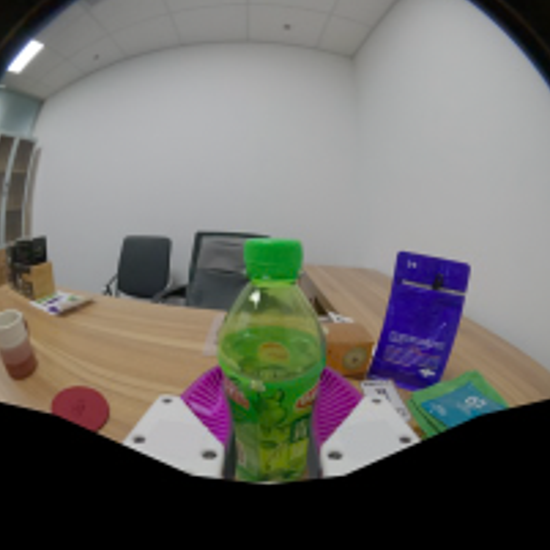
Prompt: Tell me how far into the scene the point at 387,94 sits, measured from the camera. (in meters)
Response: About 1.019 meters.

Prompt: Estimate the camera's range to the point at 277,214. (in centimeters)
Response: About 154.2 centimeters.

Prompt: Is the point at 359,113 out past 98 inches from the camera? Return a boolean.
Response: False

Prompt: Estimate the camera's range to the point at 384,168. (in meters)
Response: About 1.196 meters.

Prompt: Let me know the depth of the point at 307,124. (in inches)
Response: About 57.0 inches.

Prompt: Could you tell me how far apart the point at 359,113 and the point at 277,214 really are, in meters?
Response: About 1.068 meters.

